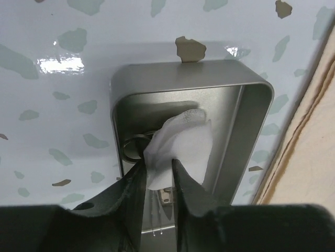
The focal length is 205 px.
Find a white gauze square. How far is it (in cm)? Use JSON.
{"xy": [181, 139], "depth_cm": 12.9}
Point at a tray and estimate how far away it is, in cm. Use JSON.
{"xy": [254, 110], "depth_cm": 12.7}
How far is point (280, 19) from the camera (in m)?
0.114
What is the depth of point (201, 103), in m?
0.139
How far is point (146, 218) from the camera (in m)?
0.214
